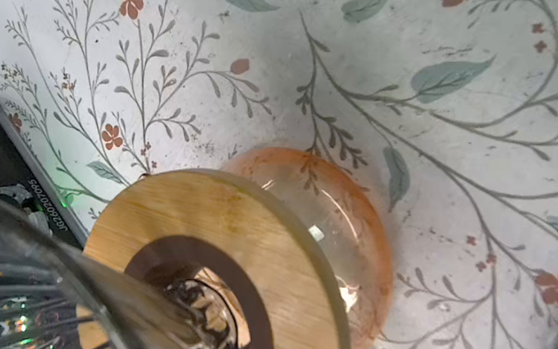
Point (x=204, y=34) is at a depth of 251 millimeters.
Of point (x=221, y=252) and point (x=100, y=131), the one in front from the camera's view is point (x=221, y=252).
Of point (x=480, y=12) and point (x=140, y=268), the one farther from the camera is point (x=480, y=12).
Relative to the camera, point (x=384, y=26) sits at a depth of 217 millimeters.
